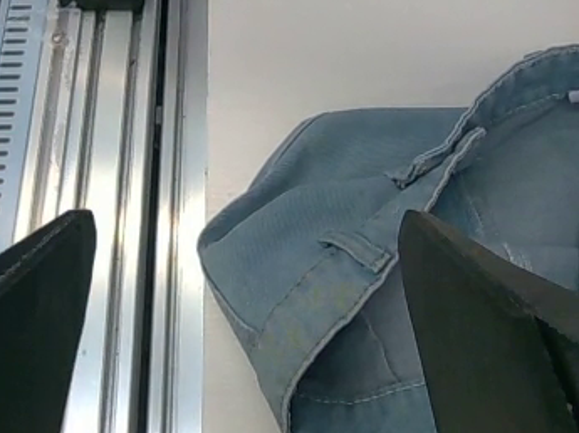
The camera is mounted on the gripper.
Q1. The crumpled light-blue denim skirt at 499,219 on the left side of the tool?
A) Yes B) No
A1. B

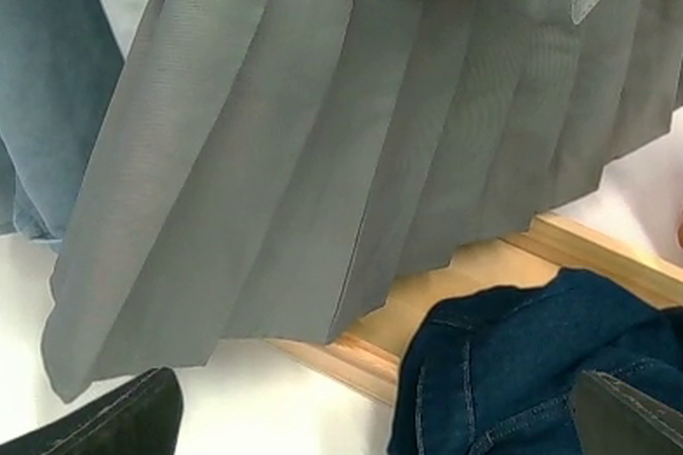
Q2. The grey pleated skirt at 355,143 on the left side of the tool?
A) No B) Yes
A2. B

